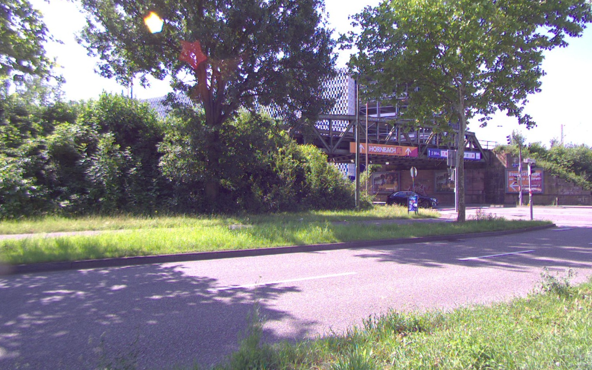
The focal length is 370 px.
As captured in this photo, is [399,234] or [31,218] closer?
[399,234]

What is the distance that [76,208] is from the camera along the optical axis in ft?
60.1

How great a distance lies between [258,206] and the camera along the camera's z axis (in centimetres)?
2252

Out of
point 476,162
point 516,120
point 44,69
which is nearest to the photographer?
point 44,69

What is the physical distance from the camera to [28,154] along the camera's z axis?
18712 mm

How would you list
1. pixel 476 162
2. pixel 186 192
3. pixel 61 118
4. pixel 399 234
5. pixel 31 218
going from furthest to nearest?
1. pixel 476 162
2. pixel 61 118
3. pixel 186 192
4. pixel 31 218
5. pixel 399 234

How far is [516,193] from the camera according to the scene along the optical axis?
37.9 meters

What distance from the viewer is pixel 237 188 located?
23.2 m

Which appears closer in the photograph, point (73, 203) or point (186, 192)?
point (73, 203)

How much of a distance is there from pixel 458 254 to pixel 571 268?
2279mm

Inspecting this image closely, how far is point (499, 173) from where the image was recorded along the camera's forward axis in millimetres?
45458

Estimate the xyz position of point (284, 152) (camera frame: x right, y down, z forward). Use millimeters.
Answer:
(-795, -2240, 26539)

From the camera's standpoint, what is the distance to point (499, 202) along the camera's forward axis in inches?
1501

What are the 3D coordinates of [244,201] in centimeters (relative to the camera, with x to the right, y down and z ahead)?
(-314, 97, 2272)

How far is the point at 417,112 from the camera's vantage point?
59.6ft

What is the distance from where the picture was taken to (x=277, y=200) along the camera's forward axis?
890 inches

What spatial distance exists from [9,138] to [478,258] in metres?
23.2

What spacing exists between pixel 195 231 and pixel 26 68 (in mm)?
5587

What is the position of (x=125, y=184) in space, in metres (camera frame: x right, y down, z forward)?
(-9.06, -0.01, 20.02)

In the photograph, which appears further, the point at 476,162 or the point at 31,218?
the point at 476,162

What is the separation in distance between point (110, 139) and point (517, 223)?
2235 centimetres

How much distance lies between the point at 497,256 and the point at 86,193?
1823 centimetres

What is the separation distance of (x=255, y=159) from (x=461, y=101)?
11.3 m
